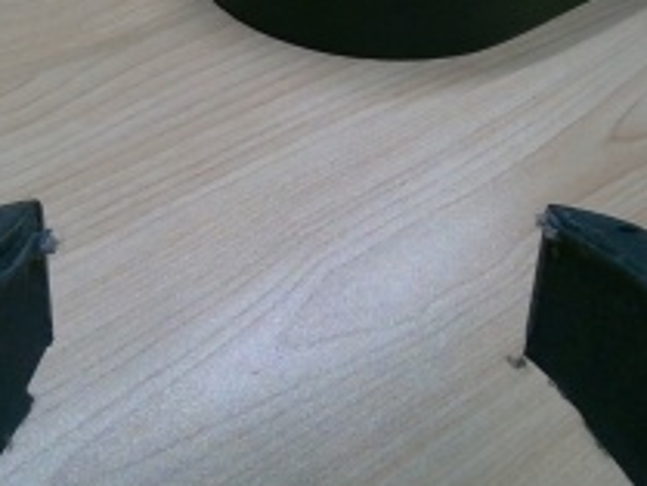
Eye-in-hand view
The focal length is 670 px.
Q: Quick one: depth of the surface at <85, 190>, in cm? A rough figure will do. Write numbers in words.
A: nineteen centimetres
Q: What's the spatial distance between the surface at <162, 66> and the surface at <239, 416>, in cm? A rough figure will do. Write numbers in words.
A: thirteen centimetres
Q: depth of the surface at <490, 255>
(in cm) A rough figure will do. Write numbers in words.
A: nineteen centimetres
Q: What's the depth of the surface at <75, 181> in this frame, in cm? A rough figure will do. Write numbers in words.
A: nineteen centimetres
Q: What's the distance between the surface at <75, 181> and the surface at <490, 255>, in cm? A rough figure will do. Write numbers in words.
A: twelve centimetres
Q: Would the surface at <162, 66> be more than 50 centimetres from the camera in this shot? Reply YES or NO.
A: NO
